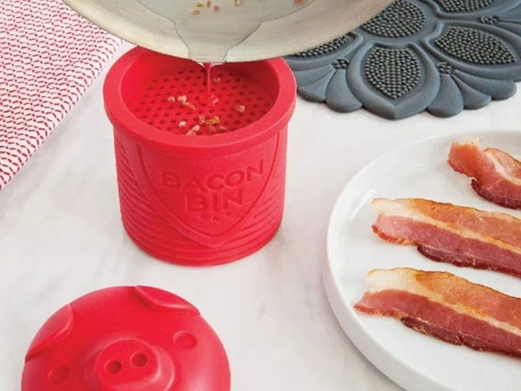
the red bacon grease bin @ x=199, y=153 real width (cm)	11.2
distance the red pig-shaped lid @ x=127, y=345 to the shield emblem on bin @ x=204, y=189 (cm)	10.6
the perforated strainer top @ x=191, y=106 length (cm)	8.2
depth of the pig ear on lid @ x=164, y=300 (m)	0.593
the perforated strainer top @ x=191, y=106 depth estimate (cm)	66.3
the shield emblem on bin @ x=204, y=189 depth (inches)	24.8
